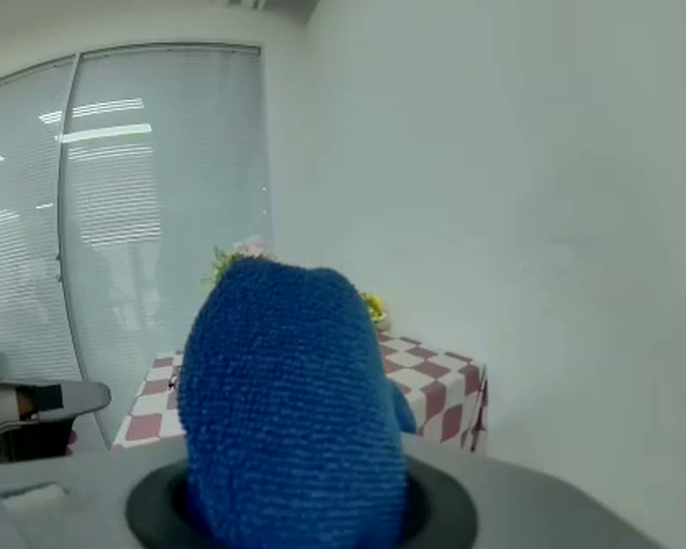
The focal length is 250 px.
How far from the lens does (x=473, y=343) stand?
1.975ft

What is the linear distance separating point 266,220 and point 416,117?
2.804 feet

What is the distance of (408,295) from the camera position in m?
0.778

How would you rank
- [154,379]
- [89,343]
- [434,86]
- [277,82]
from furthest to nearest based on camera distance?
1. [277,82]
2. [89,343]
3. [434,86]
4. [154,379]

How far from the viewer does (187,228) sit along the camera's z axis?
1046 mm

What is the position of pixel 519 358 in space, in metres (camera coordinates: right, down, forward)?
(0.417, 0.182, 0.502)

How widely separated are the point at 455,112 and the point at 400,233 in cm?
37.7

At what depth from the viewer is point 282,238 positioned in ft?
4.150

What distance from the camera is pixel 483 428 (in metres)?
0.531

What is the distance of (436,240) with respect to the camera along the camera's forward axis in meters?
0.680

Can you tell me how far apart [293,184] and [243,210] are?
30.6 centimetres

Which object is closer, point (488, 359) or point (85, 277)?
point (488, 359)

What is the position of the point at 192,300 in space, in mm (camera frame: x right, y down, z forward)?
(-730, 118, 1058)

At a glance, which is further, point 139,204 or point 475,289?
point 139,204

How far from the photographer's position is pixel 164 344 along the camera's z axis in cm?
98.3

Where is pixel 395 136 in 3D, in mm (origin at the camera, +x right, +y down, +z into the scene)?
(173, -438, 749)

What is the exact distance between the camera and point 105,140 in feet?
2.687

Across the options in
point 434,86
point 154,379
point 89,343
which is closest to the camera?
point 154,379

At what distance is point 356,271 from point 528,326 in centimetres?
62.3

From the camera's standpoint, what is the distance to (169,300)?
1.003 meters

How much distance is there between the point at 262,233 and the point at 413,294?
83.2cm

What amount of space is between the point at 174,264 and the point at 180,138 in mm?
647
